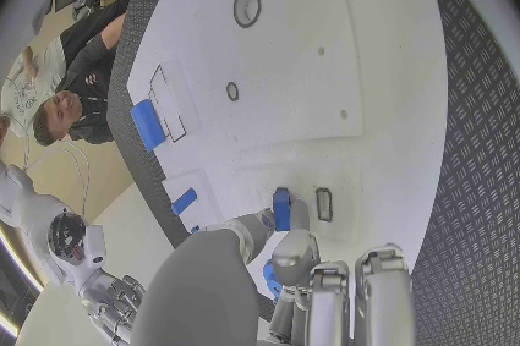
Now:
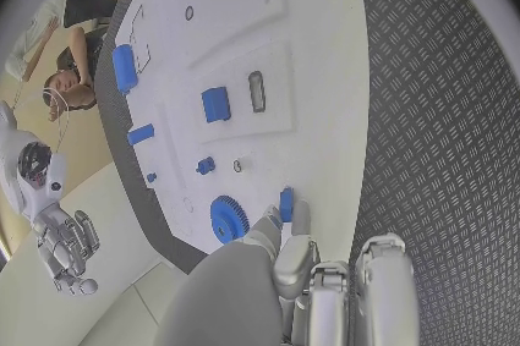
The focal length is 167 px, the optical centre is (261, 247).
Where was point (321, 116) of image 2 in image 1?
[384, 239]
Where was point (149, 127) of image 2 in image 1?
[191, 192]
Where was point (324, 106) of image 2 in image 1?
[389, 233]
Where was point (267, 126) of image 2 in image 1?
[332, 234]
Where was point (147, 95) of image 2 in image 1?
[180, 155]
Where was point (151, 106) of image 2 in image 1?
[187, 167]
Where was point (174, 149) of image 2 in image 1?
[221, 215]
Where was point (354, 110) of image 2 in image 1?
[413, 240]
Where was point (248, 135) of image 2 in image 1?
[311, 232]
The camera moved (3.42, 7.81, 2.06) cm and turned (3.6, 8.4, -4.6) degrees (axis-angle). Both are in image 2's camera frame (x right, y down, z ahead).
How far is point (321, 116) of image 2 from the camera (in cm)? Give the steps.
Match in image 1: (384, 239)
Lens distortion: too large to triangulate
Depth ≈ 9.4 cm
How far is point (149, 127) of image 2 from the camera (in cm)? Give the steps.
Match in image 1: (191, 192)
Lens distortion: too large to triangulate
Depth ≈ 18.3 cm
